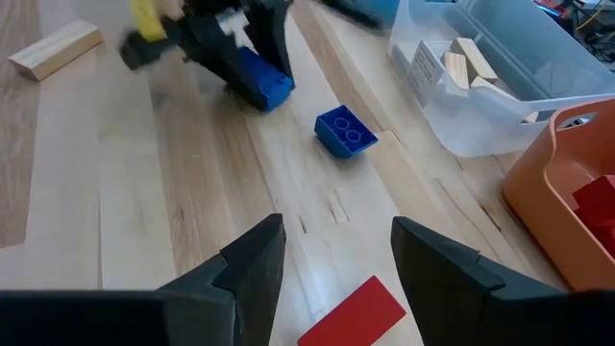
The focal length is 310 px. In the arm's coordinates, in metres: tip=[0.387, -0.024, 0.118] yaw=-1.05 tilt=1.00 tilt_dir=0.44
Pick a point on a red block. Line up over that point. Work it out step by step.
Red block: pixel (594, 196)
Where the gripper would land: (305, 312)
Offset right in the picture ~ 0.221 m
Offset up in the picture ~ 0.082 m
Picture right, in the arm's axes = (cos(yaw), sin(yaw)) = (cos(-1.05), sin(-1.05)) = (0.498, -0.867)
Picture up, in the arm's axes = (-sin(yaw), cos(yaw)) = (0.867, 0.498)
Move = offset right * picture right + offset up * picture up = 0.221 * (0.498, -0.867) + 0.082 * (0.867, 0.498) = (0.181, -0.151) m
Target = tip + move = (0.387, -0.024) + (0.181, -0.151) = (0.568, -0.175) m
Length of the move = sqrt(0.181**2 + (-0.151)**2) = 0.236 m
Lined up to begin with (within 0.02 m)? 0.236 >= 0.02, so no
